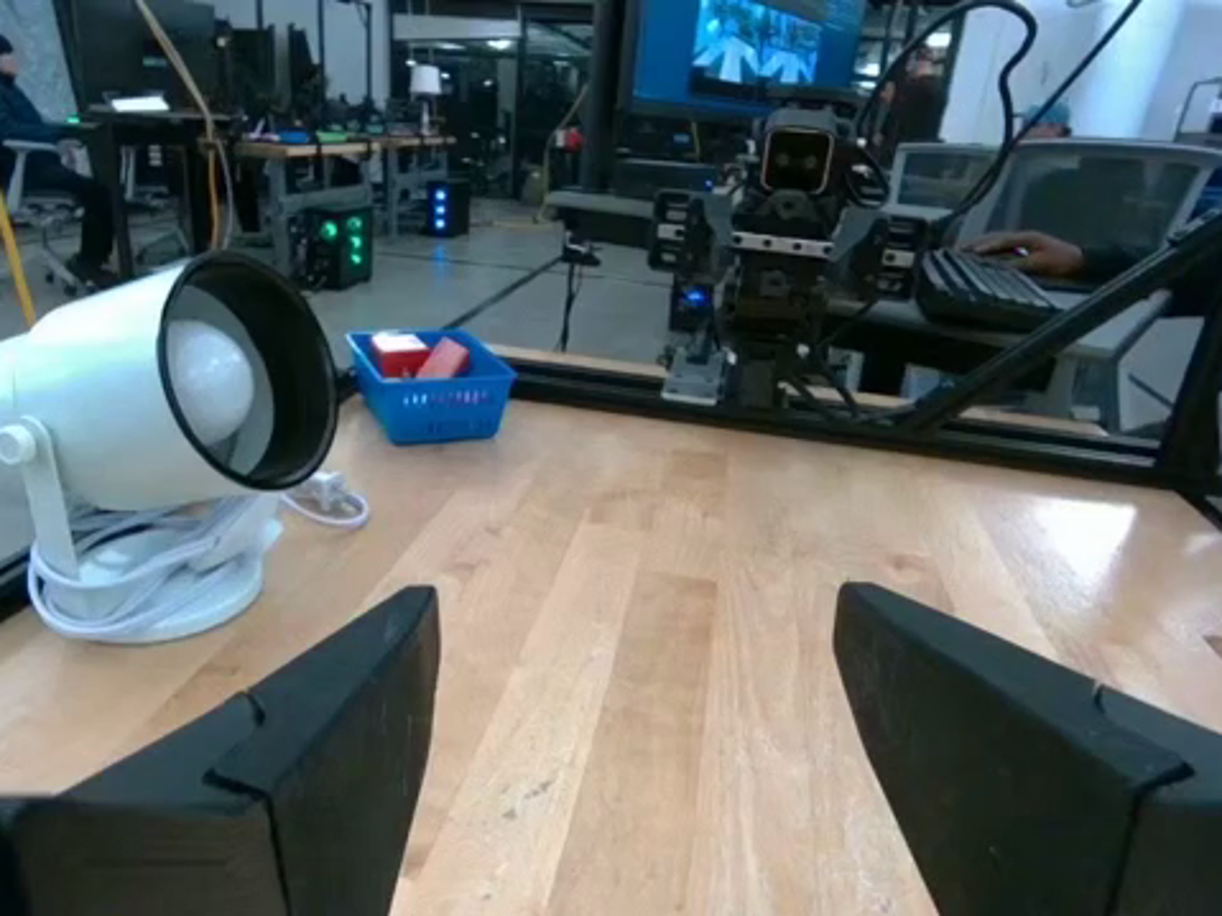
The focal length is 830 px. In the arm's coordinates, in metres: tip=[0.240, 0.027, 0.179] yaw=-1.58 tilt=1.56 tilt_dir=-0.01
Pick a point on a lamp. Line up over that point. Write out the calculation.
Lamp: at (151, 406)
Where the gripper would land: below the image
Gap right in the image: about -0.169 m
Gap up in the image: about 0.219 m
Image right, in the arm's axes = (cos(yaw), sin(yaw)) = (cos(-1.58), sin(-1.58)) = (-0.009, -1.000)
Image up, in the arm's axes = (-sin(yaw), cos(yaw)) = (1.000, -0.009)
Move = gap right * image right + gap up * image up = -0.169 * (-0.009, -1.000) + 0.219 * (1.000, -0.009) = (0.221, 0.167) m
Target = tip + move = (0.240, 0.027) + (0.221, 0.167) = (0.461, 0.194) m
Distance to move = sqrt(0.221^2 + 0.167^2) = 0.277 m
Lined up already (within 0.02 m)? 0.277 >= 0.02, so no
